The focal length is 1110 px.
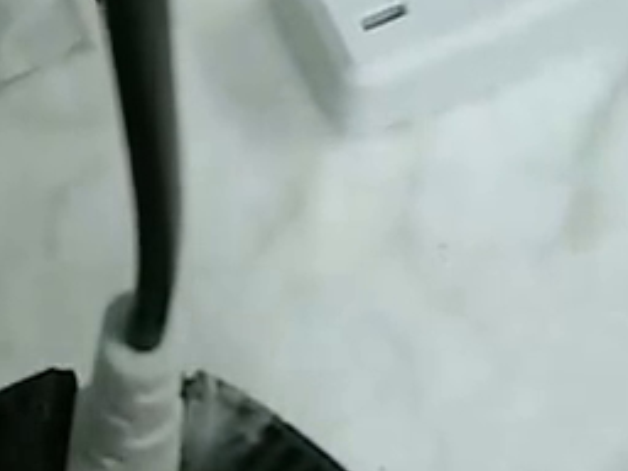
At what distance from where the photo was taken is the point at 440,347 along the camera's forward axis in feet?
0.560

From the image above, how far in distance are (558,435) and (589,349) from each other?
0.045ft

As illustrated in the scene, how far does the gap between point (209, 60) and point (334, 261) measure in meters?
0.042

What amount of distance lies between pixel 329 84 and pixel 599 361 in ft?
0.188

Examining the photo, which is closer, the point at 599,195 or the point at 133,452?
the point at 133,452

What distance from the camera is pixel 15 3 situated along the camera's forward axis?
0.179 meters

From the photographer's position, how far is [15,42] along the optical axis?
180 mm

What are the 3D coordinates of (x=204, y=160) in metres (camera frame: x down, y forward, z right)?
(-0.012, 0.183, -0.018)

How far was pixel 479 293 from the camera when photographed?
0.174m

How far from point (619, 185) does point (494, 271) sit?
0.024 metres

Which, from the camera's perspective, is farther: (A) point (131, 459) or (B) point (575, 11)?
(B) point (575, 11)

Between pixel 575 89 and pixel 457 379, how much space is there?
52mm

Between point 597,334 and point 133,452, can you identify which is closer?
point 133,452

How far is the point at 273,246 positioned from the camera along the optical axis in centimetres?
17.7

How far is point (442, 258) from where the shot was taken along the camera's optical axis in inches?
6.93

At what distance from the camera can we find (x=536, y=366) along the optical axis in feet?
0.557

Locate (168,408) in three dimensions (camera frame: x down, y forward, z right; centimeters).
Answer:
(1.8, 11.7, -1.5)

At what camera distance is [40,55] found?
183mm

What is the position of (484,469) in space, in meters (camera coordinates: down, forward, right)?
(0.033, 0.164, 0.024)

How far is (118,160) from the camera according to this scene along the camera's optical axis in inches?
7.17

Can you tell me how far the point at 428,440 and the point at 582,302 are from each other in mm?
31
